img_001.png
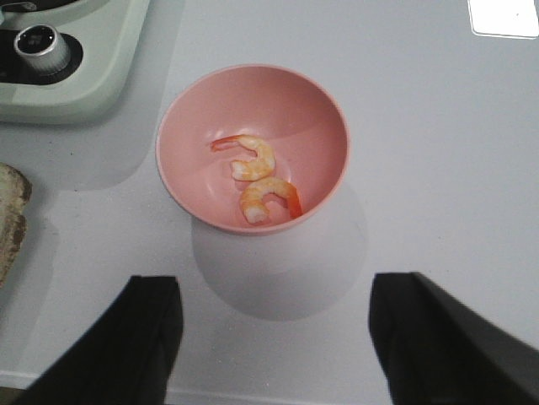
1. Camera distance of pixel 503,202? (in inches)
13.0 inches
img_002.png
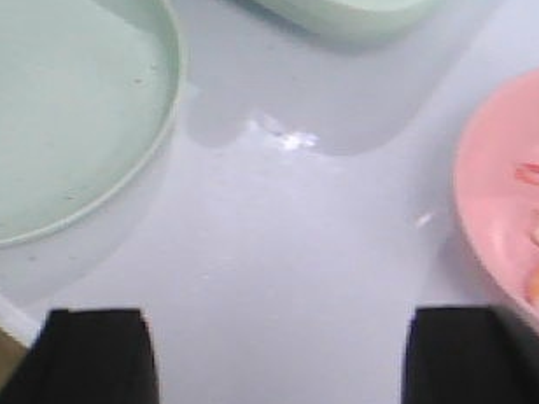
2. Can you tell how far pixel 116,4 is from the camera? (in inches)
17.2 inches
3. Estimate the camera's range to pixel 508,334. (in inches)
4.1 inches
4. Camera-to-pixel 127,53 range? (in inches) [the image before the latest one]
13.2 inches
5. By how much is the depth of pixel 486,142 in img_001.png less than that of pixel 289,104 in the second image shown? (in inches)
2.9 inches
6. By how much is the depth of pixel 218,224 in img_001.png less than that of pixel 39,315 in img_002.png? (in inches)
4.2 inches
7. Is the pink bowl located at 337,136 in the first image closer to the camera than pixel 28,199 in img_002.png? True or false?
true
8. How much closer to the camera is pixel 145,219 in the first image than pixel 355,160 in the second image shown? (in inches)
3.4 inches
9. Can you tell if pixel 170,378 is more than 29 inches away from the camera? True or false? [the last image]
false
